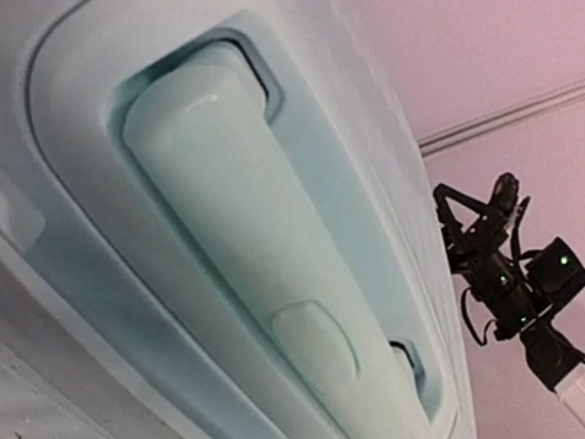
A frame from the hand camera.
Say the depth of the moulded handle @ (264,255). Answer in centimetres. roughly 11.8 centimetres
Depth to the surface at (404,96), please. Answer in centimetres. roughly 92.3 centimetres
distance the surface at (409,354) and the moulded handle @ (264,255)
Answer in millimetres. roughly 109 millimetres
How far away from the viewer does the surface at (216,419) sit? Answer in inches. roughly 6.8 inches
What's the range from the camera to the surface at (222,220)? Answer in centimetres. roughly 11.2 centimetres
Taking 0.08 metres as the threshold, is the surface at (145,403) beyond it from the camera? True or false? true
